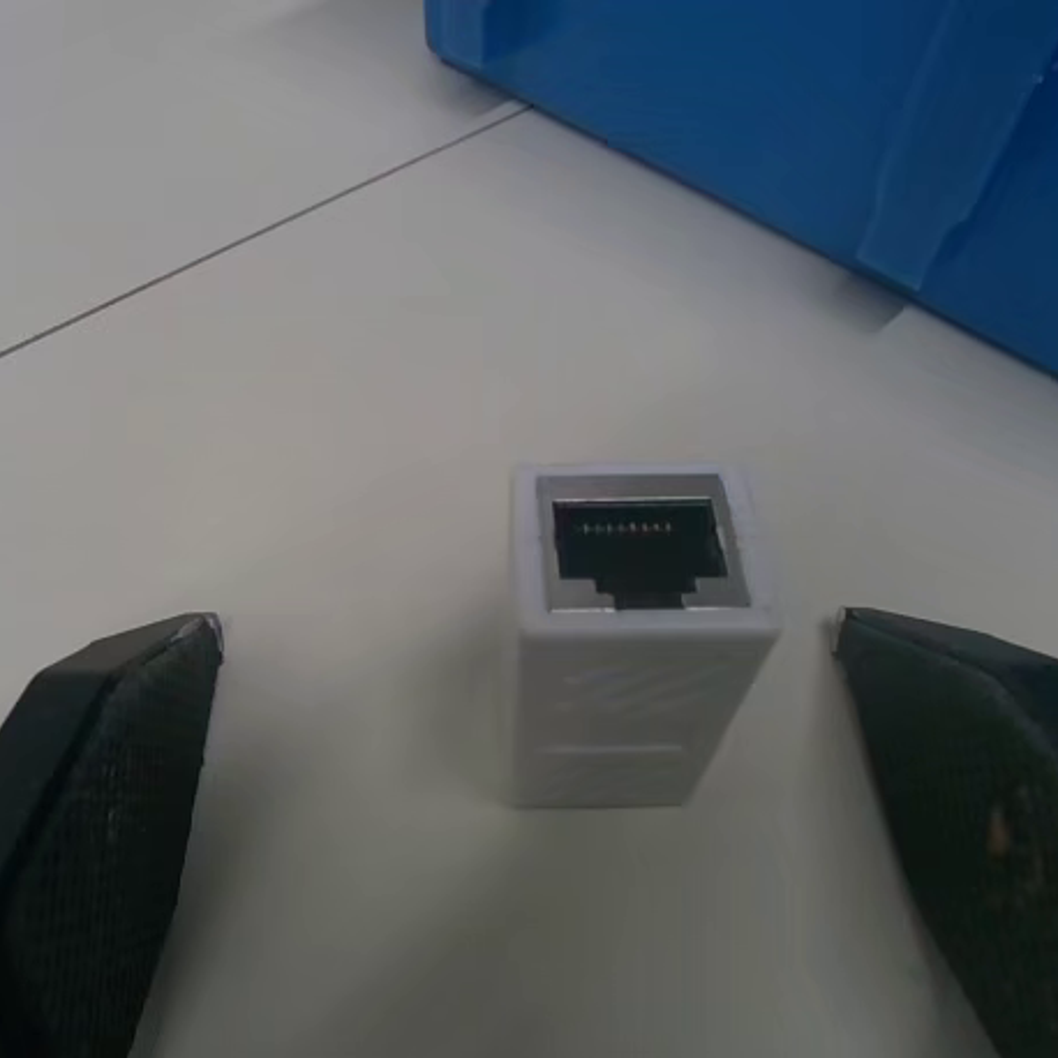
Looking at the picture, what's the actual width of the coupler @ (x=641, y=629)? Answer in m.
Around 0.020m across.
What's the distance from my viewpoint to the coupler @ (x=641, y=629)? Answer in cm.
Somewhere near 7.3cm.
